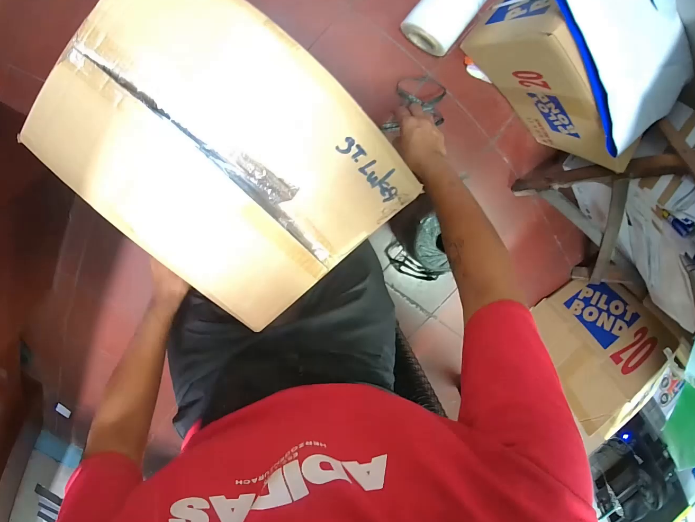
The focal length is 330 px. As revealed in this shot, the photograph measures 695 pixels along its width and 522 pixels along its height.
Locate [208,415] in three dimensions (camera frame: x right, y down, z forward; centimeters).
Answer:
(-18.4, 20.9, 37.3)

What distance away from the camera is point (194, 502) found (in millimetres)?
180

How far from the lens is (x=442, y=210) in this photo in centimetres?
41.2

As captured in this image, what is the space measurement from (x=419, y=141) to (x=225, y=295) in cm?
36.4

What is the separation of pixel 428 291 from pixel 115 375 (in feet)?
2.270

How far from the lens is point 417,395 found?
0.594m

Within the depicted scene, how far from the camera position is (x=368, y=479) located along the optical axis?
0.203m

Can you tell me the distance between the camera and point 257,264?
382mm

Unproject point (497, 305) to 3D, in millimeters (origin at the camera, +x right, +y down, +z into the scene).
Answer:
(144, 39, 283)

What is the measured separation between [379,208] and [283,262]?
5.14 inches

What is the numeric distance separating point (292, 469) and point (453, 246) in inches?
11.68

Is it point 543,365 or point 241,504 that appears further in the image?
point 543,365

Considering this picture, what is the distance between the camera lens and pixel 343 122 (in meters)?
0.322

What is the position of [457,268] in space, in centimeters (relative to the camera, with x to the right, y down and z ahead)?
(13.0, 0.7, 36.7)

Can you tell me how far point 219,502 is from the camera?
186mm

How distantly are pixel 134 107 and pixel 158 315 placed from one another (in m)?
0.281

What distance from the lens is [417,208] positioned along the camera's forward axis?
56.8 cm

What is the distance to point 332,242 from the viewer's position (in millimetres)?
393

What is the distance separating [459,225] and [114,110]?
0.418 m
